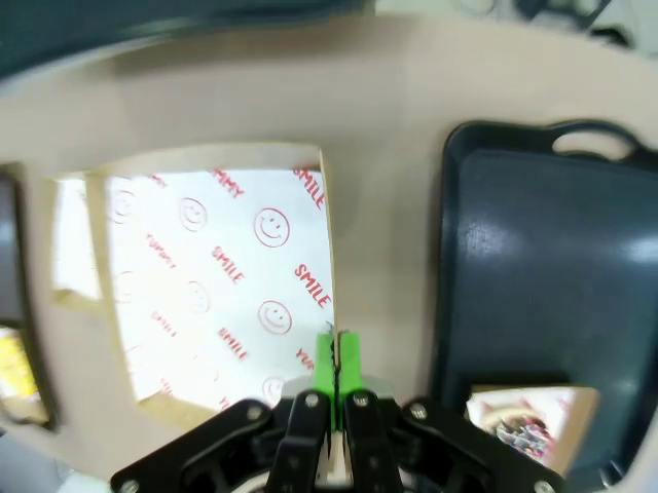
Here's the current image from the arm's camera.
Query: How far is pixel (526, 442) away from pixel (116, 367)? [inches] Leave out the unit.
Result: 17.6
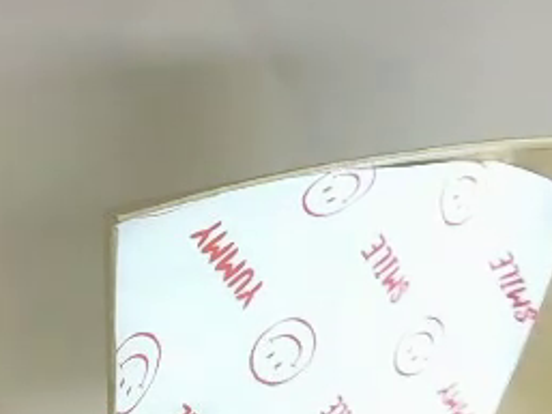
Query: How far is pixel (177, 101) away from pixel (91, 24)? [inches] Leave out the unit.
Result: 2.1
